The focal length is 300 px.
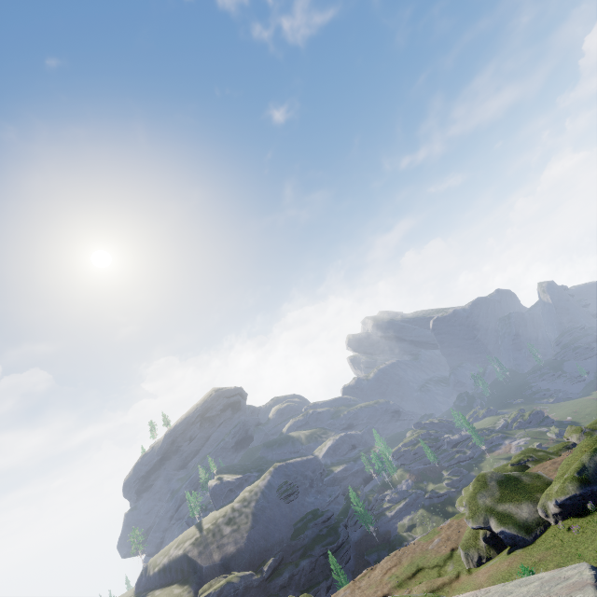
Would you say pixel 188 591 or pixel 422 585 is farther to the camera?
pixel 188 591

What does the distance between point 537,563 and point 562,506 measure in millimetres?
5260

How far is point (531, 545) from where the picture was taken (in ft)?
83.9

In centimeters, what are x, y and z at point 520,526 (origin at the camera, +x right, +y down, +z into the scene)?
(2064, 2115, 2769)

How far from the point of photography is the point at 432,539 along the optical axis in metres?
42.8

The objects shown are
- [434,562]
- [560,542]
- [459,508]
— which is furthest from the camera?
[459,508]

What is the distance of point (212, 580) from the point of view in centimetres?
7225

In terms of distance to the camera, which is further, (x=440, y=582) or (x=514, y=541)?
(x=440, y=582)

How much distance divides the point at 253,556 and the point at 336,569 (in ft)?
78.4

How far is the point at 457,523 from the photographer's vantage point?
142 ft

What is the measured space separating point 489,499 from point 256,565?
7448 cm

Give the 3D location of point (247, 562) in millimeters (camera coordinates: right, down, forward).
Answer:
(-13263, 68992, 77875)

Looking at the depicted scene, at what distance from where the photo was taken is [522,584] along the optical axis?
1.81 metres

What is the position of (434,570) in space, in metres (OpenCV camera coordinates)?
(16.85, 33.76, 37.06)

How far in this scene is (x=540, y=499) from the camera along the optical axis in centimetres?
2805

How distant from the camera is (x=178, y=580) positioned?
260 ft

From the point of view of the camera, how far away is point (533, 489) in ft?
98.9

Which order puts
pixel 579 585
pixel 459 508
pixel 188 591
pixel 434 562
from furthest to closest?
pixel 188 591 → pixel 459 508 → pixel 434 562 → pixel 579 585

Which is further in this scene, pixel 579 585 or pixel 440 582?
pixel 440 582

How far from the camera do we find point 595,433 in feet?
164

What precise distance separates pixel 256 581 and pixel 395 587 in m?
50.8

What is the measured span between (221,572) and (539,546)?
82.1m

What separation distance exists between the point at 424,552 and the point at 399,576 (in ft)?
15.7
